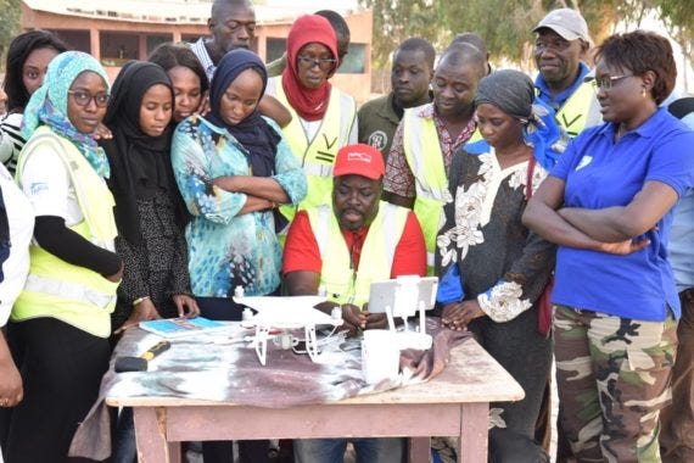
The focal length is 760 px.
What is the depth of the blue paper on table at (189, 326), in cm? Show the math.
Edges: (139, 328), (228, 323)
Physical size ≈ 36.7 cm
Size in pixels = √((228 − 139)² + (328 − 323)²) = 89 px
Depth = focal length × physical size ÷ size in pixels = 760 × 36.7 ÷ 89 = 313.4 cm
